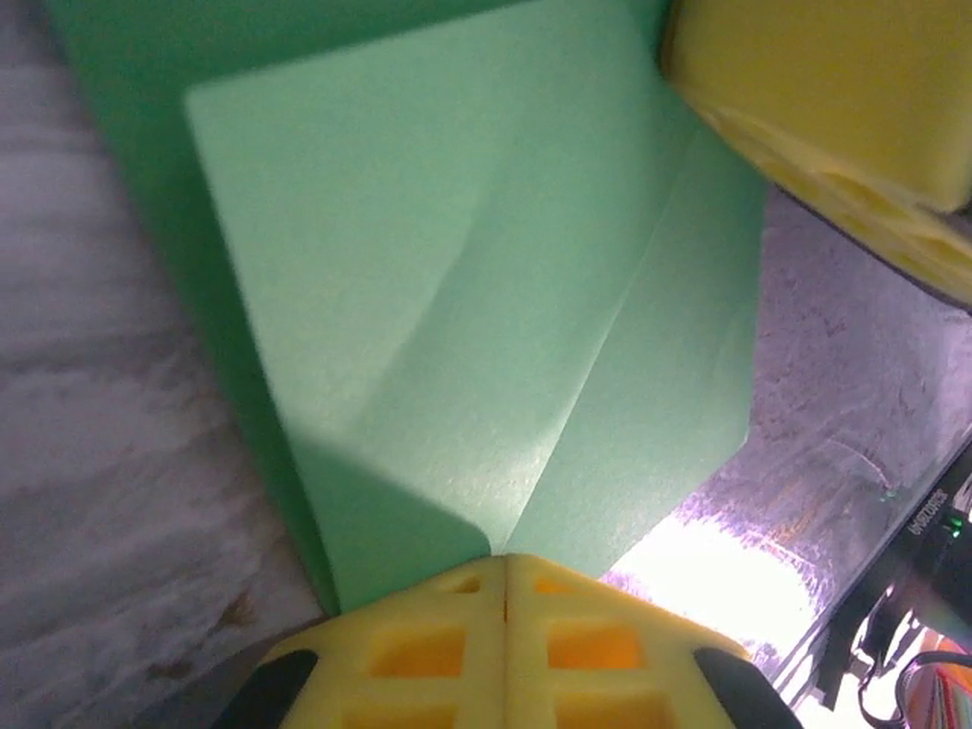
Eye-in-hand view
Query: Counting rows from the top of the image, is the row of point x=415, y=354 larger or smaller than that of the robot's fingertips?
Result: The row number is smaller for point x=415, y=354.
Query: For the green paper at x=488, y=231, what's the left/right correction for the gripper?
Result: Measured left/right from the fingertips, the green paper at x=488, y=231 sits 2 mm to the left.
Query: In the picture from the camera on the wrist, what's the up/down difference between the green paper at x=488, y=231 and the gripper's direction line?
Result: To bring the jaws onto the green paper at x=488, y=231 vertically in the wrist view, the gripper should travel 55 mm up.
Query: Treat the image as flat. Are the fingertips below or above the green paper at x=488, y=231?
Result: The fingertips appear below the green paper at x=488, y=231 in the image.
